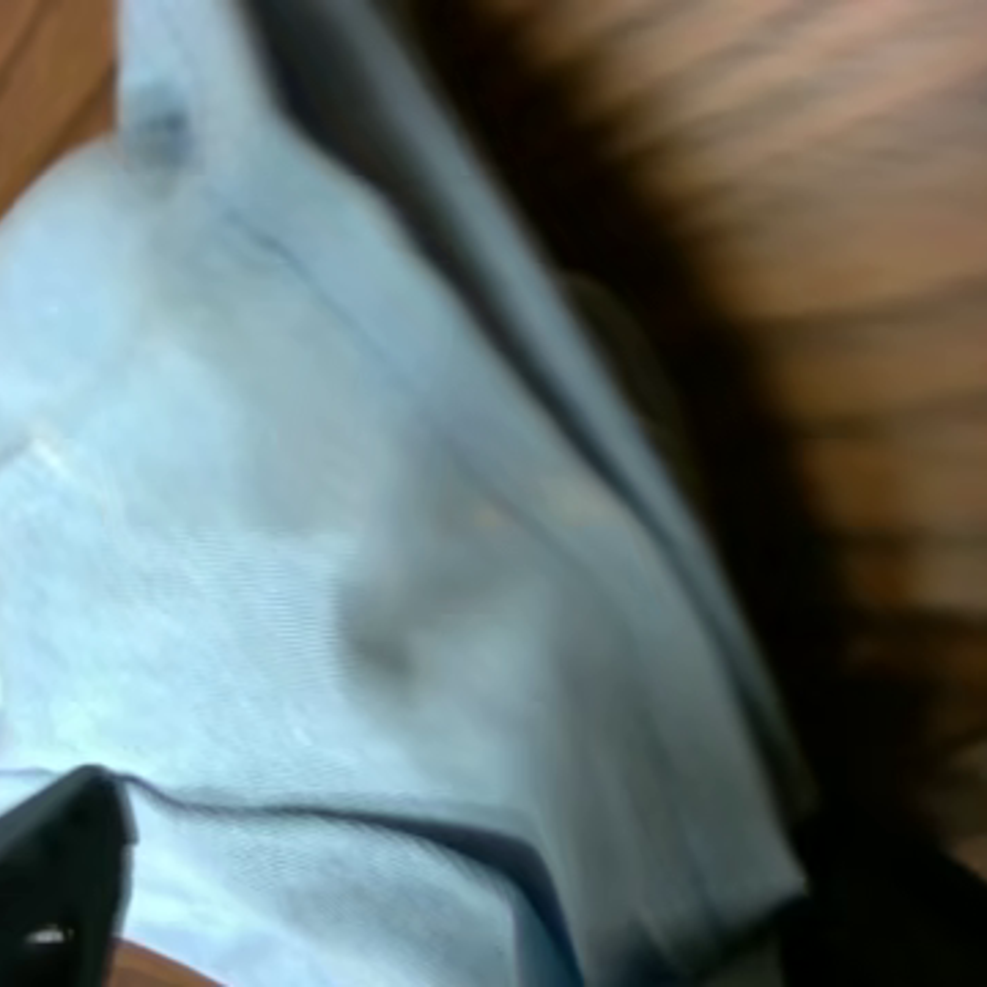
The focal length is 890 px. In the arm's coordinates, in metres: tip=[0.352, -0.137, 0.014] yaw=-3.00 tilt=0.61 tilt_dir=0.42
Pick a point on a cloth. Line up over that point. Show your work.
Cloth: pixel (217, 549)
Going straight down, the gripper lands at: (506, 736)
Gap right in the picture: about -0.047 m
Gap up in the picture: about 0.007 m
Picture right, in the arm's axes = (cos(yaw), sin(yaw)) = (cos(-3.00), sin(-3.00)) = (-0.990, -0.141)
Picture up, in the arm's axes = (-sin(yaw), cos(yaw)) = (0.141, -0.990)
Move = gap right * picture right + gap up * picture up = -0.047 * (-0.990, -0.141) + 0.007 * (0.141, -0.990) = (0.048, 0.000) m
Target = tip + move = (0.352, -0.137) + (0.048, 0.000) = (0.400, -0.137) m
Length of the move = sqrt(0.048^2 + 0.000^2) = 0.048 m
Lined up before moving (within 0.02 m)? 0.048 >= 0.02, so no
